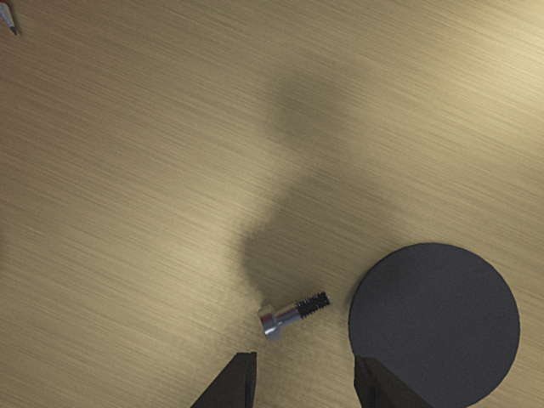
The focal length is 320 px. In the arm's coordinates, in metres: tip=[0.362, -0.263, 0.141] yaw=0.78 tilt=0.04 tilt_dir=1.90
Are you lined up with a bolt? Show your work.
Bolt: at (289, 315)
Going straight down, the gripper lands at: (296, 323)
Gap right in the picture ≈ -0.004 m
Gap up in the picture ≈ 0.005 m
Picture right, in the arm's axes = (cos(yaw), sin(yaw)) = (cos(0.78), sin(0.78)) = (0.711, 0.703)
Picture up, in the arm's axes = (-sin(yaw), cos(yaw)) = (-0.703, 0.711)
Move = gap right * picture right + gap up * picture up = -0.004 * (0.711, 0.703) + 0.005 * (-0.703, 0.711) = (-0.006, 0.001) m
Target = tip + move = (0.362, -0.263) + (-0.006, 0.001) = (0.356, -0.262) m
Length of the move = sqrt((-0.006)^2 + 0.001^2) = 0.006 m
Lined up (within 0.02 m)? 0.006 < 0.02, so yes
